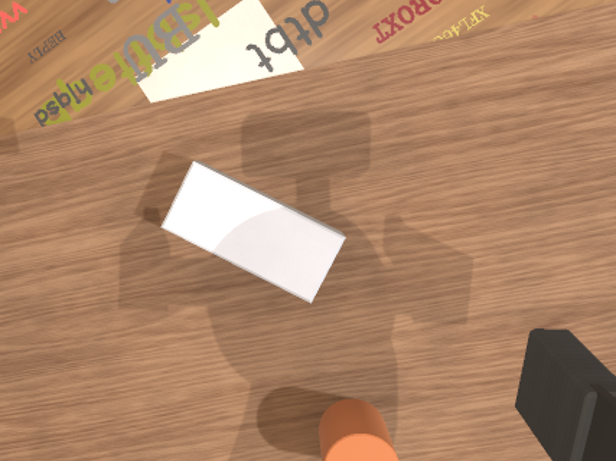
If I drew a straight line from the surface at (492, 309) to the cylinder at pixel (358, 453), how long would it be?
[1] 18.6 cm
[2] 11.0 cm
[2]
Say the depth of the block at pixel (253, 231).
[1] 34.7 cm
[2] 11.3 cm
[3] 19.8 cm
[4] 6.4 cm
[1]
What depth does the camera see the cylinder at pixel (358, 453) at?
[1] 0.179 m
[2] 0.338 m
[2]
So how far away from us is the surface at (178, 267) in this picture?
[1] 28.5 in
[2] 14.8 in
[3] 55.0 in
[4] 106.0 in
[2]
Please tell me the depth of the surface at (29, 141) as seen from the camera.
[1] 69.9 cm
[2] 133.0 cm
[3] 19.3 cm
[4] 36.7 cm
[4]
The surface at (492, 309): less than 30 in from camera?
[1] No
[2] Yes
[2]
